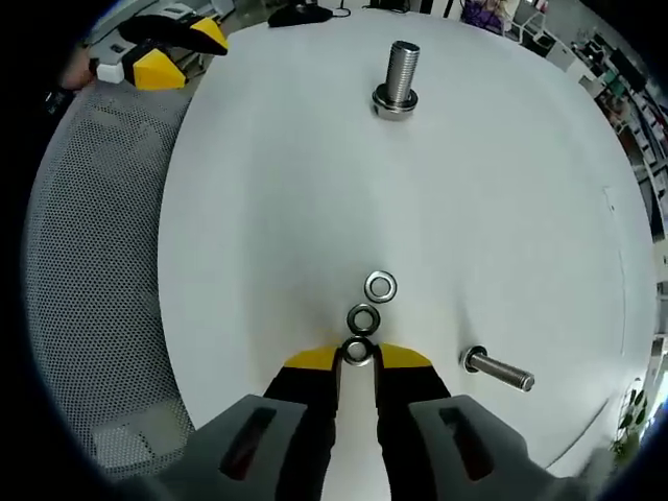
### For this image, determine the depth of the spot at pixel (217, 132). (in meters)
That's 0.158 m.

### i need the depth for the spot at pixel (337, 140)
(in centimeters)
I'd estimate 15.1 cm.

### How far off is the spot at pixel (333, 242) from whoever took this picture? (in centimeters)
The camera is 13.5 cm from the spot at pixel (333, 242).

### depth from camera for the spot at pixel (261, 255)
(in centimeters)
I'd say 13.4 cm.

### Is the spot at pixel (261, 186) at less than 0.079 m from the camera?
No.

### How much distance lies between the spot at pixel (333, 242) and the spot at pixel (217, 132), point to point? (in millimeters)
It's about 156 mm.

